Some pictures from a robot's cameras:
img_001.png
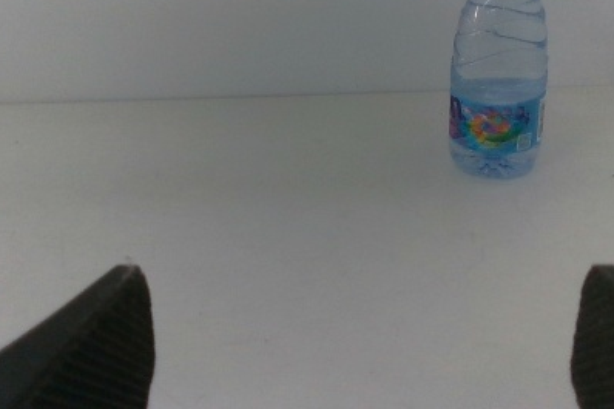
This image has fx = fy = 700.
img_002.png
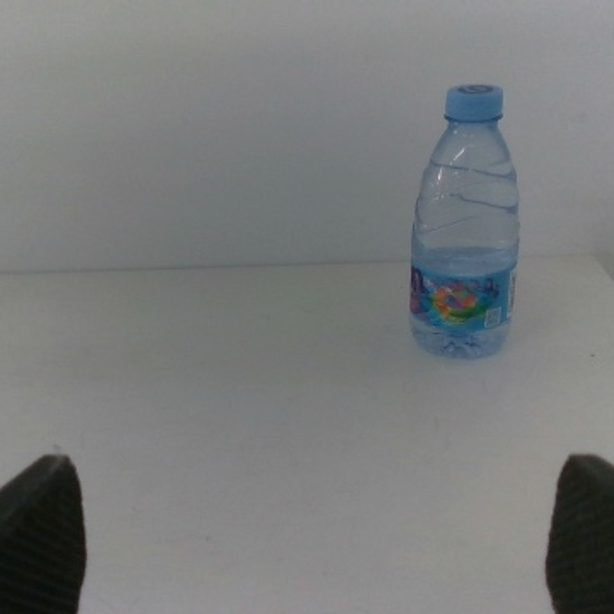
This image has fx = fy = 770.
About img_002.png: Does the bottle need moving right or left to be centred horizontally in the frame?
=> left
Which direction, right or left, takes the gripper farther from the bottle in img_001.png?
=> left
